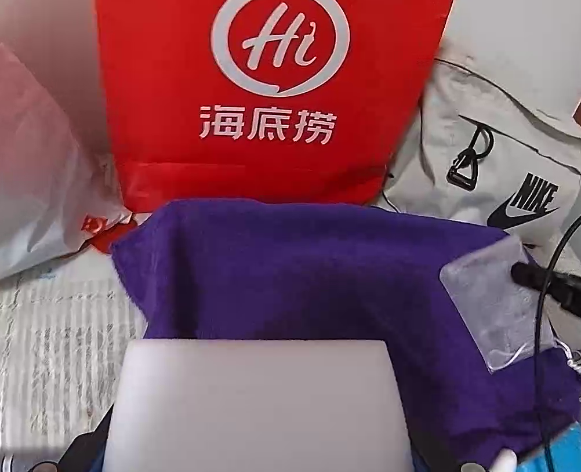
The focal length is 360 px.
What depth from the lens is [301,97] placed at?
23.4cm

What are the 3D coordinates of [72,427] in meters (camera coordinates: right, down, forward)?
(-0.131, 0.110, 0.161)

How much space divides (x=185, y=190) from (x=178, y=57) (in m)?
0.112

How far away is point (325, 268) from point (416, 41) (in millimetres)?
189

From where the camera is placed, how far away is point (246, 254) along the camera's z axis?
0.265 meters

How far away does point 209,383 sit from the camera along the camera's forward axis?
0.286 feet

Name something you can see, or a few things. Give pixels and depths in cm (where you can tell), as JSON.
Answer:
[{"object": "blue packet", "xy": [571, 458]}, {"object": "red paper bag", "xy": [264, 47], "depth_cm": 20.3}, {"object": "pouch", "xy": [489, 302], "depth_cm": 28.9}, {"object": "lemon-print sheet", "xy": [32, 354], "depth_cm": 18.4}, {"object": "purple towel", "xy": [293, 274], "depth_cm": 26.9}, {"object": "white foam block", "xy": [258, 412], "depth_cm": 8.3}]

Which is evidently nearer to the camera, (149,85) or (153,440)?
(153,440)

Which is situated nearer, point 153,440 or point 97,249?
point 153,440

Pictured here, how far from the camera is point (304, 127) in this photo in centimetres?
25.3

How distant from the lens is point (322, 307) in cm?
25.4

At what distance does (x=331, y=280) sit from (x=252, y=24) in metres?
0.192

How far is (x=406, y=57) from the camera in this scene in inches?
8.74

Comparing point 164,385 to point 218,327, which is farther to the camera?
point 218,327

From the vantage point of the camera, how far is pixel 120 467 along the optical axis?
6.5 centimetres

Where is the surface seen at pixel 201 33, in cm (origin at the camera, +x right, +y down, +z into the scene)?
(-4.9, -12.6, 18.8)

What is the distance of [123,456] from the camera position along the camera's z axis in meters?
0.068

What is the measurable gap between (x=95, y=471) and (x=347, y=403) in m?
0.069
